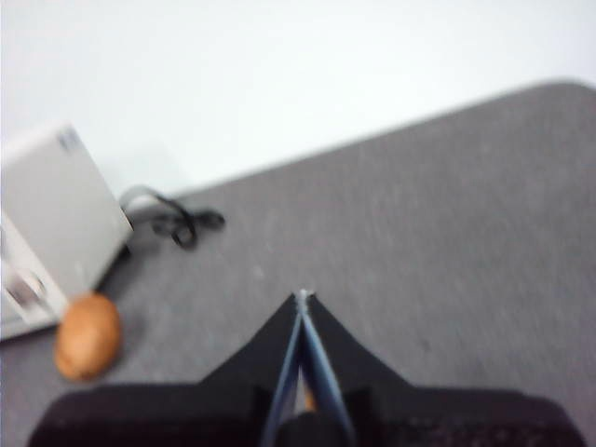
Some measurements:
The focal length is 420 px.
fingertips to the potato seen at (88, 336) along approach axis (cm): 22.0
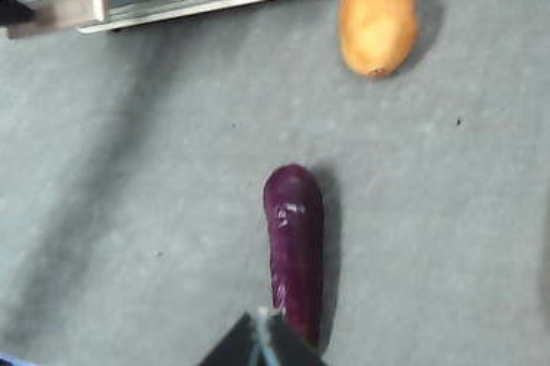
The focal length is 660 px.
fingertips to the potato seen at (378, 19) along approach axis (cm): 40.1
